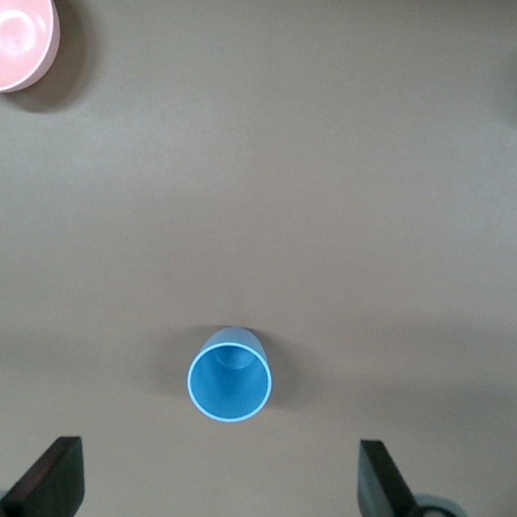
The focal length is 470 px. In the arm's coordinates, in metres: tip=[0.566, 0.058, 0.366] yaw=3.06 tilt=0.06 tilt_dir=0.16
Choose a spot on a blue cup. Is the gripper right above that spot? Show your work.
Blue cup: pixel (230, 375)
Where the gripper would land: (262, 290)
Gap right in the image ≈ -0.037 m
Gap up in the image ≈ -0.093 m
Image right, in the arm's axes = (cos(yaw), sin(yaw)) = (cos(3.06), sin(3.06)) = (-0.997, 0.082)
Image up, in the arm's axes = (-sin(yaw), cos(yaw)) = (-0.082, -0.997)
Move = gap right × image right + gap up × image up = -0.037 × (-0.997, 0.082) + (-0.093) × (-0.082, -0.997) = (0.045, 0.090) m
Goal = tip + move = (0.566, 0.058) + (0.045, 0.090) = (0.611, 0.148) m
Length of the move = √(0.045² + 0.090²) = 0.101 m
Lined up (within 0.02 m)? 0.101 ≥ 0.02, so no
